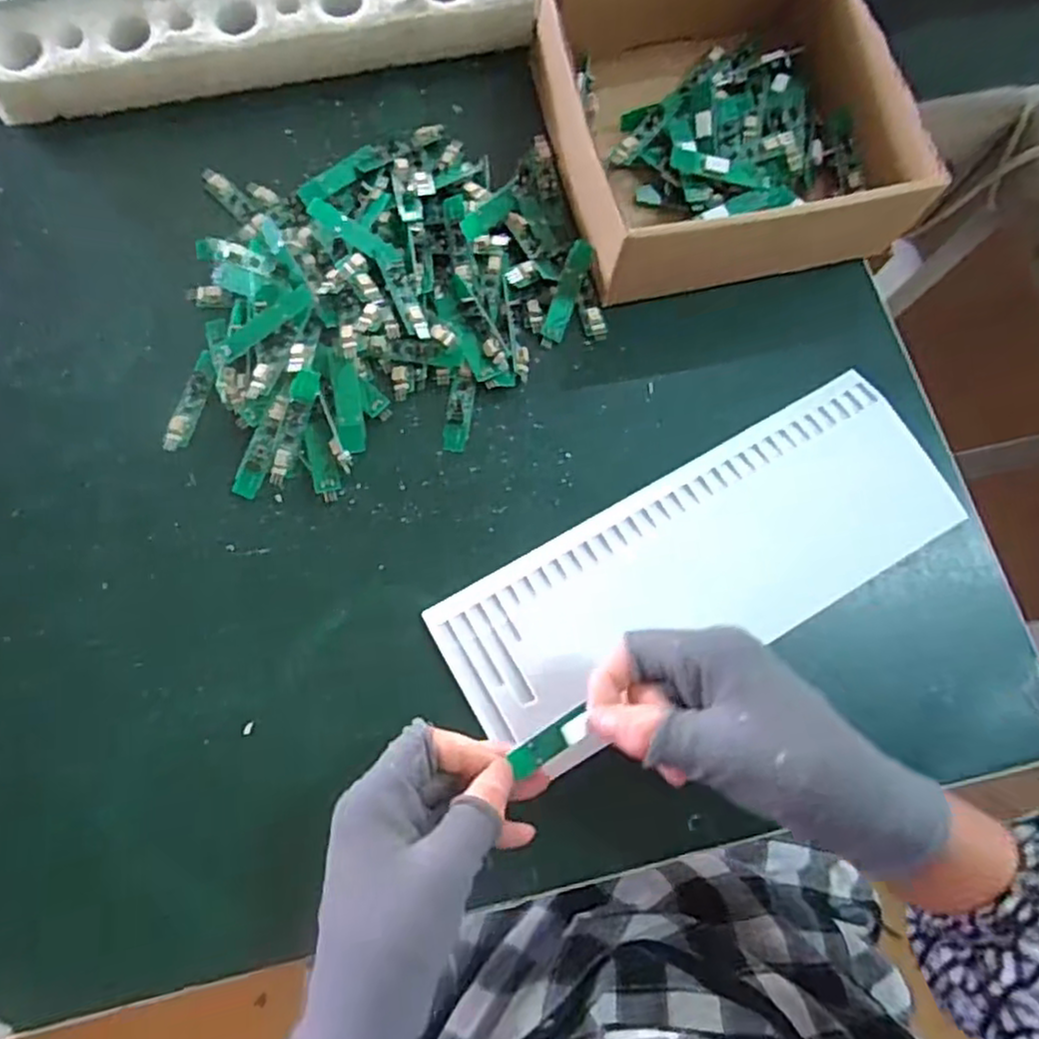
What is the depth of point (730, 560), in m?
0.387
